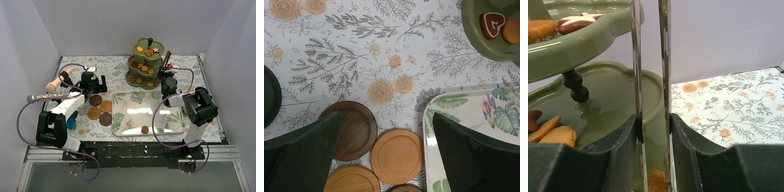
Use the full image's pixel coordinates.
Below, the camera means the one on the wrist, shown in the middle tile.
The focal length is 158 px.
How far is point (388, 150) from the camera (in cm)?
24.5
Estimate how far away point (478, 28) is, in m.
0.269
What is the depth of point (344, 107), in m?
0.231
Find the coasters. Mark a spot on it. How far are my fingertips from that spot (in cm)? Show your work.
Where the fingertips would meet: at (387, 116), depth ≈ 14.9 cm
Coasters: at (397, 156), depth ≈ 24.8 cm
Forward = object depth − fingertip depth = 24.8 − 14.9 = 9.9 cm
Right of the fingertips ≈ 1.6 cm
Down from the fingertips ≈ 7.5 cm
Total distance = √(forward² + right² + down²) = √(9.9² + 1.6² + 7.5²) = 12.5 cm
